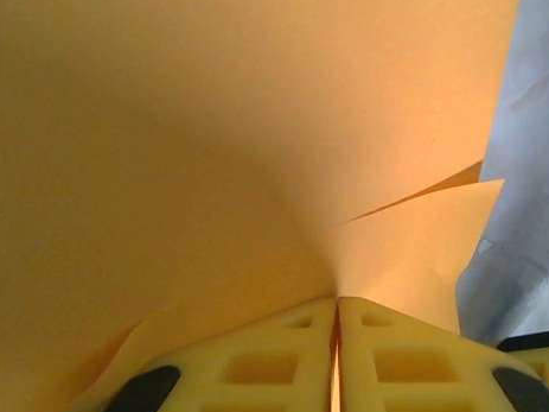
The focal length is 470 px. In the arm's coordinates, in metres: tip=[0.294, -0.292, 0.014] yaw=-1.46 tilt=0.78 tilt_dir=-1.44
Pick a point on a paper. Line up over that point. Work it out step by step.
Paper: at (232, 74)
Where the gripper would land: (334, 319)
Gap right in the picture ≈ -0.019 m
Gap up in the picture ≈ 0.054 m
Picture right, in the arm's axes = (cos(yaw), sin(yaw)) = (cos(-1.46), sin(-1.46)) = (0.111, -0.994)
Picture up, in the arm's axes = (-sin(yaw), cos(yaw)) = (0.994, 0.111)
Move = gap right × picture right + gap up × picture up = -0.019 × (0.111, -0.994) + 0.054 × (0.994, 0.111) = (0.052, 0.025) m
New position = tip + move = (0.294, -0.292) + (0.052, 0.025) = (0.346, -0.267) m
Distance to move = √(0.052² + 0.025²) = 0.058 m
Lined up before moving (within 0.02 m)? 0.058 ≥ 0.02, so no
